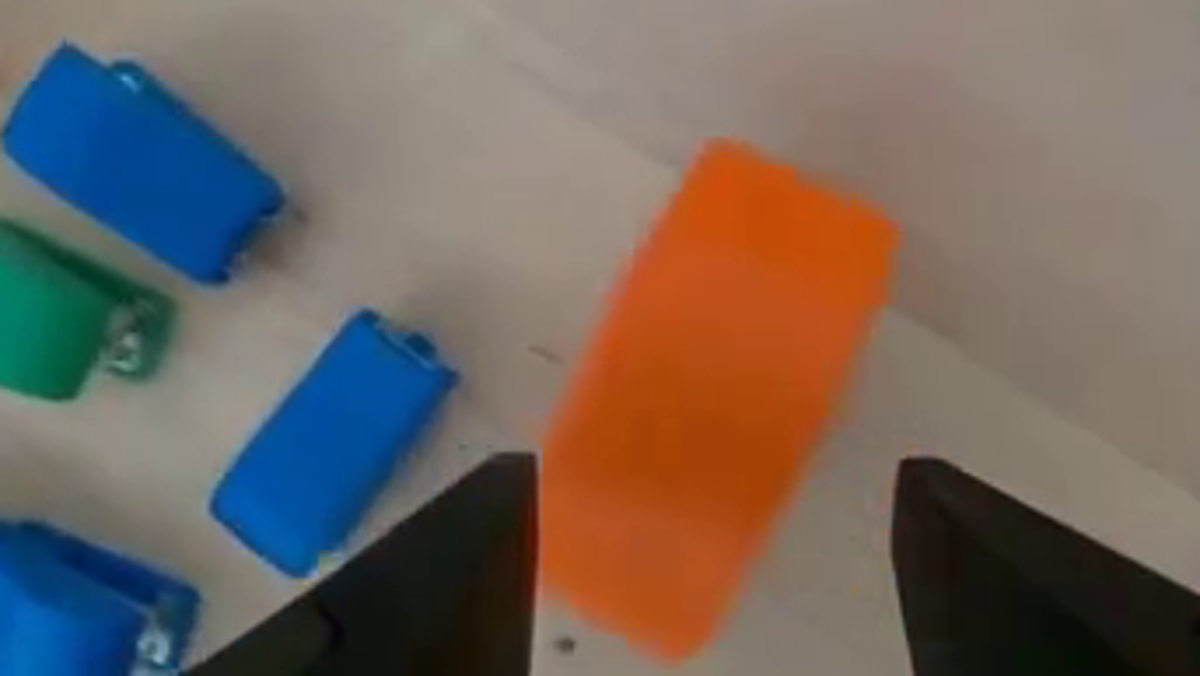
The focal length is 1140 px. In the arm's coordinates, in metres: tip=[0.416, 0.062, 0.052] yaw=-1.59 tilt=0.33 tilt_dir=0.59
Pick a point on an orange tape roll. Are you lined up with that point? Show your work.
Orange tape roll: pixel (711, 390)
Where the gripper would land: (733, 504)
Offset right in the picture: about -0.001 m
Offset up in the picture: about 0.011 m
Picture right, in the arm's axes = (cos(yaw), sin(yaw)) = (cos(-1.59), sin(-1.59)) = (-0.019, -1.000)
Picture up, in the arm's axes = (-sin(yaw), cos(yaw)) = (1.000, -0.019)
Move = offset right * picture right + offset up * picture up = -0.001 * (-0.019, -1.000) + 0.011 * (1.000, -0.019) = (0.011, 0.001) m
New position = tip + move = (0.416, 0.062) + (0.011, 0.001) = (0.427, 0.063) m
Distance to move = sqrt(0.011^2 + 0.001^2) = 0.011 m
Lined up (within 0.02 m)? 0.011 < 0.02, so yes
